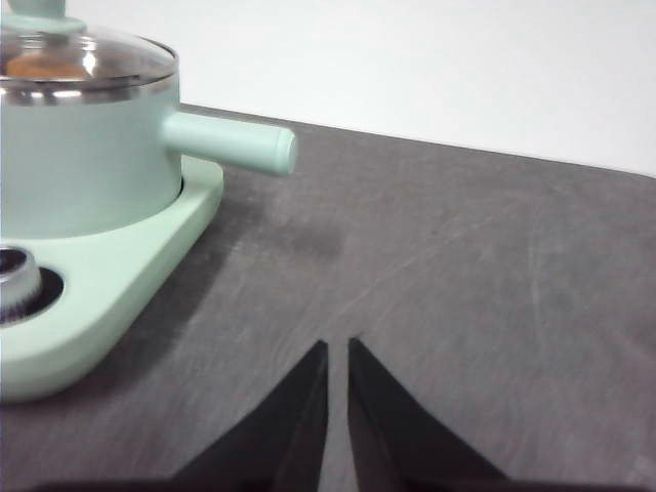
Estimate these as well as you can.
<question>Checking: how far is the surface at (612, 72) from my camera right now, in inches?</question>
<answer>Roughly 24.9in.</answer>
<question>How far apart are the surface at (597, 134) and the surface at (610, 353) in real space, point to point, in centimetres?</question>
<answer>Best guess: 45.0cm.</answer>
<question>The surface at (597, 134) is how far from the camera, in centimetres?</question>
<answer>The depth is 67.5cm.</answer>
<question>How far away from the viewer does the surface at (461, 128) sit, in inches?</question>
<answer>It's 27.4in away.</answer>
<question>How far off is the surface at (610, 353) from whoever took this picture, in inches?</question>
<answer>13.3in or so.</answer>
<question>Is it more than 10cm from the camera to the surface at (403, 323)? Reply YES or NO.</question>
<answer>YES.</answer>
